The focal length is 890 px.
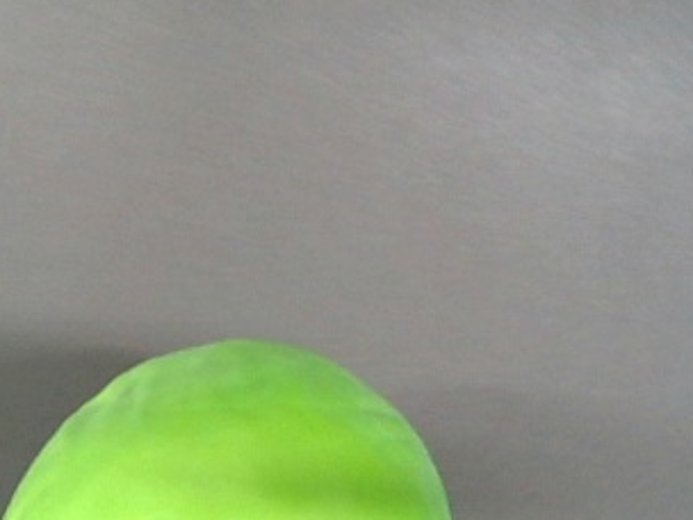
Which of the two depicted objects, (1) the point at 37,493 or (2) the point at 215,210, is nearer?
(1) the point at 37,493

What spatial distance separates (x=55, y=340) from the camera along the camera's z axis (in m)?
0.237

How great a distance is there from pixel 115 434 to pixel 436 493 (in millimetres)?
48

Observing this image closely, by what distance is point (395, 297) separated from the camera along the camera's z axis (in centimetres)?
24.5

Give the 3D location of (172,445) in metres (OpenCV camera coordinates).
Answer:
(-0.024, 0.025, 0.117)

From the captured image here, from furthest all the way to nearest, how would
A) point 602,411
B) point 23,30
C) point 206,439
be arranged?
point 602,411
point 23,30
point 206,439

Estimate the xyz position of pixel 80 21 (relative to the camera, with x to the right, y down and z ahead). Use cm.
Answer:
(-7.1, -6.4, 23.3)

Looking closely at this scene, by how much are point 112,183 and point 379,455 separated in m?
0.140

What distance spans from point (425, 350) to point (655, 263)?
0.068m

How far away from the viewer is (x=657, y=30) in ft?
0.813

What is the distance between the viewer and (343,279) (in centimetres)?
24.4

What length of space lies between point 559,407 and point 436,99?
0.092 metres

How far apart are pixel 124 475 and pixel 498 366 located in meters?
0.153

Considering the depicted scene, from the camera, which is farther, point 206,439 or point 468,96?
point 468,96

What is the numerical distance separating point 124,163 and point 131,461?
0.136 meters

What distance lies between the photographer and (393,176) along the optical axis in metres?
0.243

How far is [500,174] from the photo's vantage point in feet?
0.807

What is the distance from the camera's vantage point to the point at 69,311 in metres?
0.237

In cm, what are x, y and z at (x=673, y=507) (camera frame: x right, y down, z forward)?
(9.3, 7.1, 25.7)

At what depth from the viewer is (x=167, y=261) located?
239 millimetres

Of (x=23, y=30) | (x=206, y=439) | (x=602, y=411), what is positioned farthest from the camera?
(x=602, y=411)

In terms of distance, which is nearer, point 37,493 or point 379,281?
point 37,493

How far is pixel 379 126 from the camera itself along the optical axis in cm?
24.2
